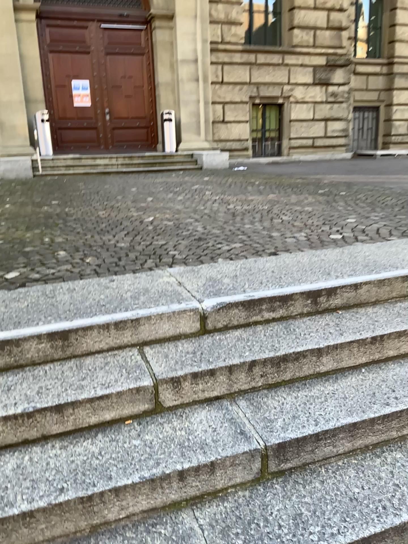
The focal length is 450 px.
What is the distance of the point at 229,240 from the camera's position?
354 centimetres

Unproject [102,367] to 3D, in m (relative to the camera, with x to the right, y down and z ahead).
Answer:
(-0.43, 0.43, 1.91)

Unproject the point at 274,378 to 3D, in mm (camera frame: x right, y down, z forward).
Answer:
(311, 492, 1982)

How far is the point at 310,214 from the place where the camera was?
14.4ft

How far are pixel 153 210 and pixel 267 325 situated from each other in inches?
115

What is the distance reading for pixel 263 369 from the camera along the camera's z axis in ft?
6.45

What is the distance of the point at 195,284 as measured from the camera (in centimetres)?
249

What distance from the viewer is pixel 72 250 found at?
3375 millimetres

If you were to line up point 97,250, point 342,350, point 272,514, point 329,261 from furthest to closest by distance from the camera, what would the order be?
point 97,250
point 329,261
point 342,350
point 272,514

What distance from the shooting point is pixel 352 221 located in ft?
13.3

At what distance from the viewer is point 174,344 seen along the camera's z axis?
2.09 m

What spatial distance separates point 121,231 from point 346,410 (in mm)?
2640

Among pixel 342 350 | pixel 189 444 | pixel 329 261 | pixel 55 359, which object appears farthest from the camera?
pixel 329 261

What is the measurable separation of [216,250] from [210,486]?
188cm

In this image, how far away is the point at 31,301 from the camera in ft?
7.60

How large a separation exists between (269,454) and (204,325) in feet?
2.36

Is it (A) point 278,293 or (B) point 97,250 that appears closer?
(A) point 278,293

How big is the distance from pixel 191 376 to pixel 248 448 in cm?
38

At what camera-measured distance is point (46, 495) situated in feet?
4.70

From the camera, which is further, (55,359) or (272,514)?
(55,359)

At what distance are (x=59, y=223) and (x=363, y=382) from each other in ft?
10.8

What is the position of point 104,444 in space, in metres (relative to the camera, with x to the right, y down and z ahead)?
(-0.36, 0.66, 1.67)

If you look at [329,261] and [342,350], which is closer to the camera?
[342,350]
